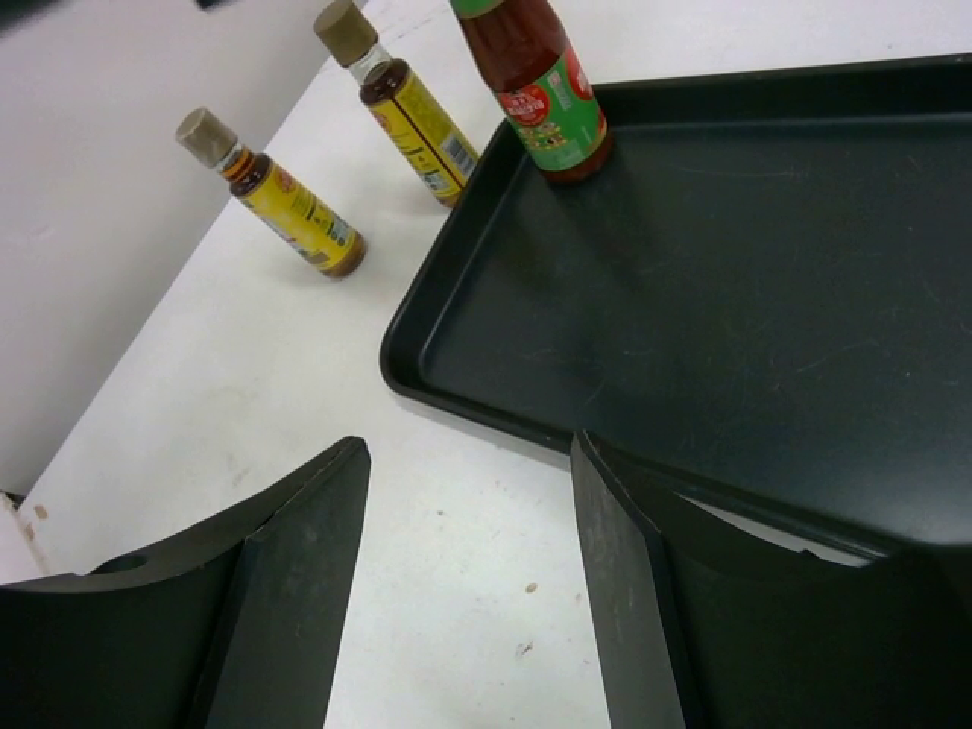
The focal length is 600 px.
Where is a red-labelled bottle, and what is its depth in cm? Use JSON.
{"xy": [521, 49], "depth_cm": 31.6}
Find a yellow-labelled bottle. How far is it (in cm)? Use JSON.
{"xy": [315, 231], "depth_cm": 44.1}
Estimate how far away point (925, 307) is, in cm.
25.6
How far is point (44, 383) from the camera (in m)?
0.63
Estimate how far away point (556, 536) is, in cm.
29.6
